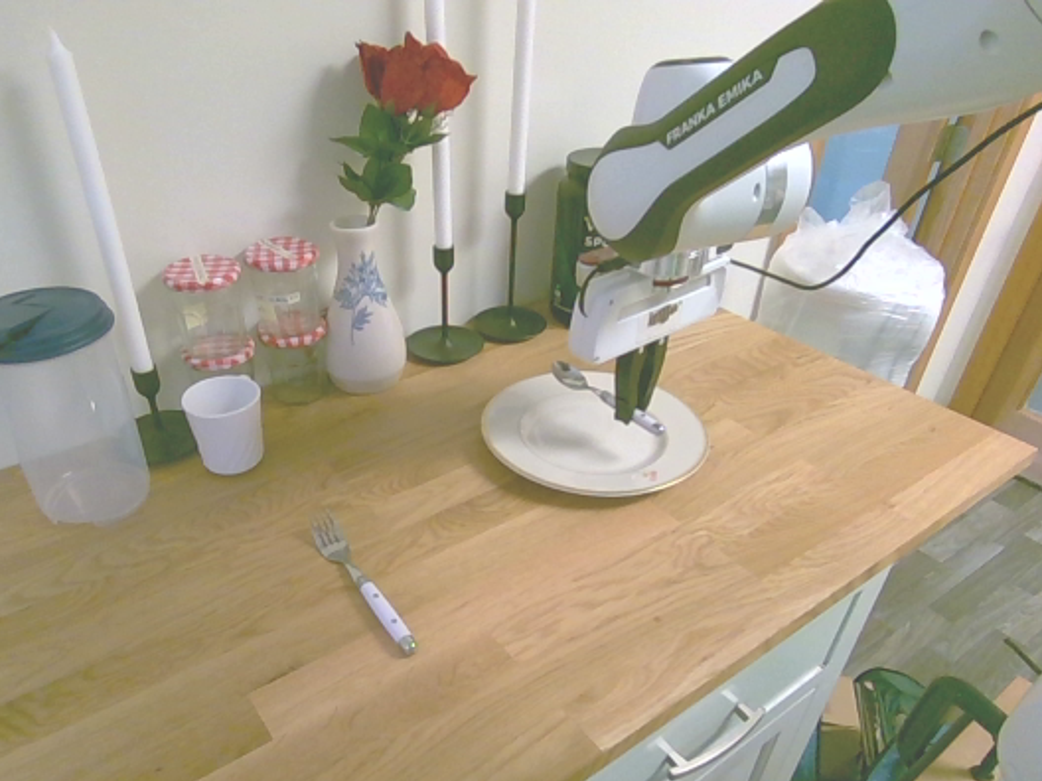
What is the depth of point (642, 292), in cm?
73.4
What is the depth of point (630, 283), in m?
0.719
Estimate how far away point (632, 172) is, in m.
0.564
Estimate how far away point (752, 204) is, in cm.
58.8
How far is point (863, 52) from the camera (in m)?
0.415
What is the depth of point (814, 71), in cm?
43.8
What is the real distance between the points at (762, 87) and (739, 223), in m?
0.142
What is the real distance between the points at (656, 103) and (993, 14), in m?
0.292
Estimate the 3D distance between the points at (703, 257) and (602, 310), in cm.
11.1
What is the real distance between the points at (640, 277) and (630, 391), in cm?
13.6
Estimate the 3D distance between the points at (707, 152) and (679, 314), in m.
0.292
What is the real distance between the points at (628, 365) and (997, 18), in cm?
44.2
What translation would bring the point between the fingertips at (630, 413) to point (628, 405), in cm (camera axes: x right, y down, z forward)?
-0.7, -0.7, -2.0
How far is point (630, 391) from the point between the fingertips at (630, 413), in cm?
4.1
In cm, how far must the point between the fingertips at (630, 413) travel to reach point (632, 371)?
6.7
